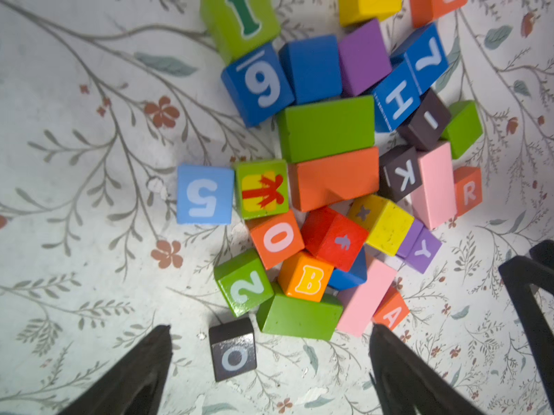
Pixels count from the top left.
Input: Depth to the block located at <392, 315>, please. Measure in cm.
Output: Estimated at 19.8 cm.
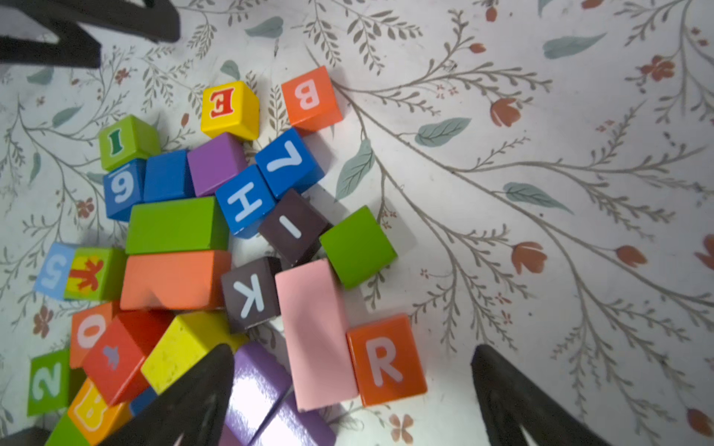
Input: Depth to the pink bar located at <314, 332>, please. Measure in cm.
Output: Estimated at 12.0 cm.
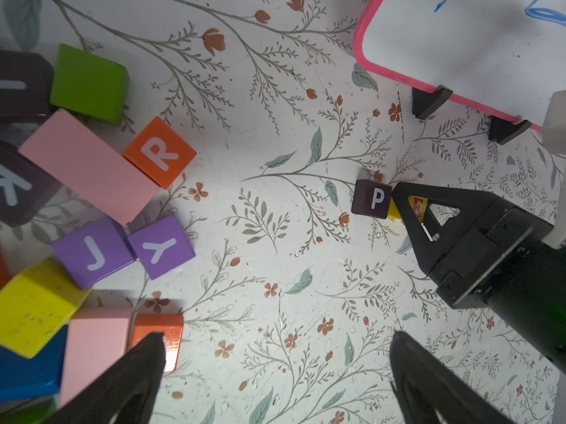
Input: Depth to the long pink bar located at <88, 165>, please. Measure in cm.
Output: Estimated at 13.0 cm.
